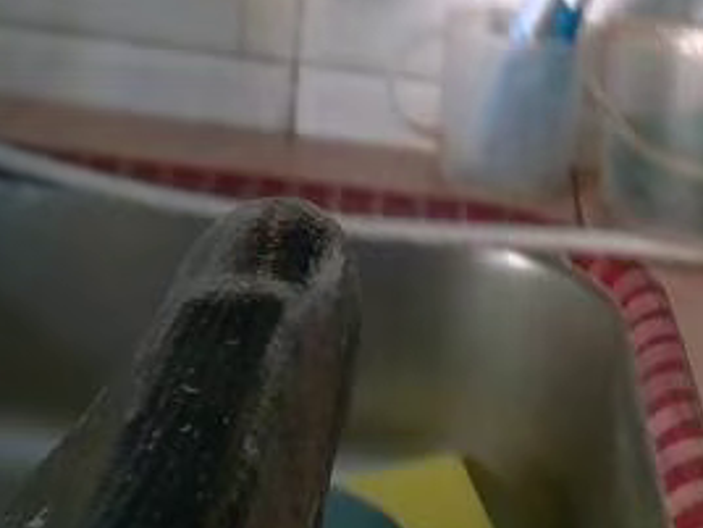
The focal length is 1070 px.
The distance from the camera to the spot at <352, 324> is 100 millimetres.
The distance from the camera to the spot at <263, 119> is 554 millimetres.
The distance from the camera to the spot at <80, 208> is 487 millimetres.
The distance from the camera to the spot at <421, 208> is 480 millimetres.
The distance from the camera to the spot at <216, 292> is 79 millimetres.
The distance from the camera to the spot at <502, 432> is 492 millimetres.
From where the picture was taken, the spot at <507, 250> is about 463 millimetres away.
